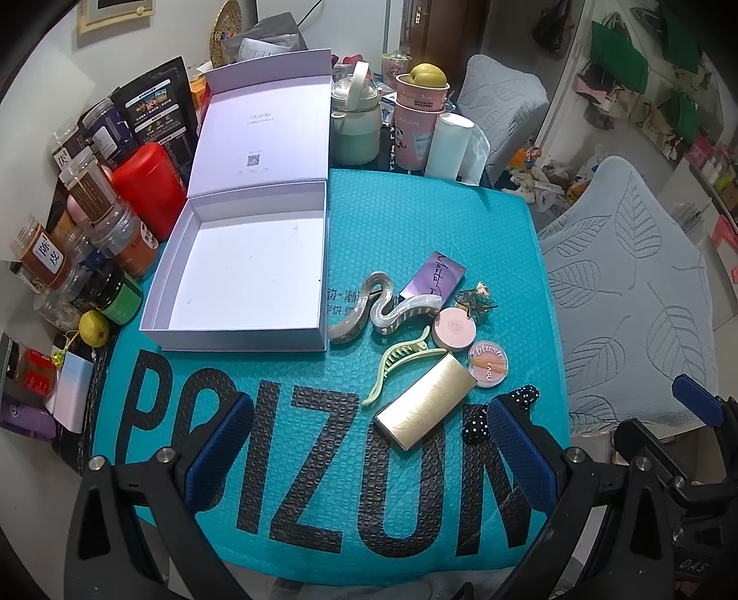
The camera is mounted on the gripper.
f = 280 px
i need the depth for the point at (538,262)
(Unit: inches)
14.6
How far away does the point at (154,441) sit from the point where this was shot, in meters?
0.240
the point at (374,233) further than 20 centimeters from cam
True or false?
True.
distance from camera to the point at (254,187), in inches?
13.7
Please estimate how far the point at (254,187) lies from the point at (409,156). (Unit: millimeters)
272
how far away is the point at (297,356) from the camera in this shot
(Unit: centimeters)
30.3
